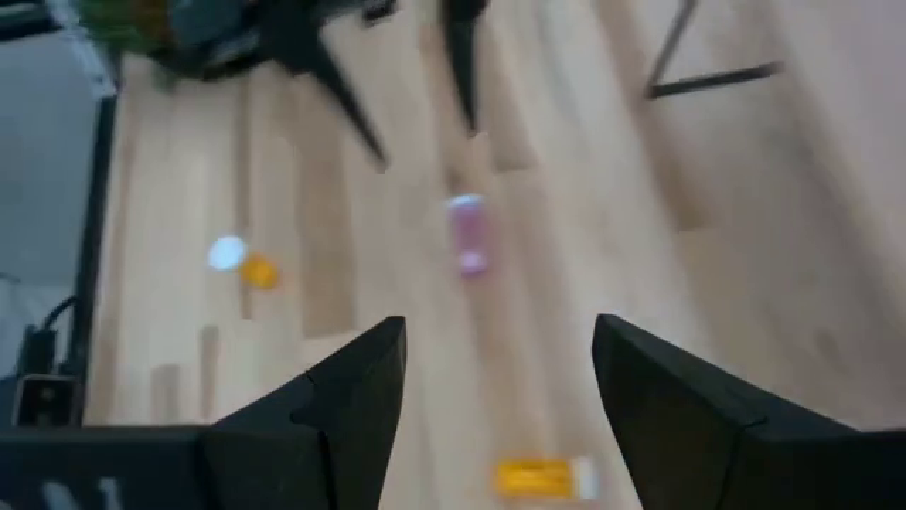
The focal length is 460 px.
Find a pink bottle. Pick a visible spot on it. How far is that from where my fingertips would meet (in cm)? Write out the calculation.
Where the fingertips would meet: pixel (504, 335), depth: about 10.9 cm
Pink bottle: pixel (467, 234), depth: about 38.7 cm
Forward = object depth - fingertip depth = 38.7 - 10.9 = 27.8 cm
Right of the fingertips: about -0.4 cm
Down from the fingertips: about -3.8 cm
Distance = sqrt(forward^2 + right^2 + down^2) = sqrt(27.8^2 + (-0.4)^2 + (-3.8)^2) = 28.1 cm
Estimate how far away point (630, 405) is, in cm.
8.8
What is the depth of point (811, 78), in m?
0.41
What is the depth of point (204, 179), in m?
0.43
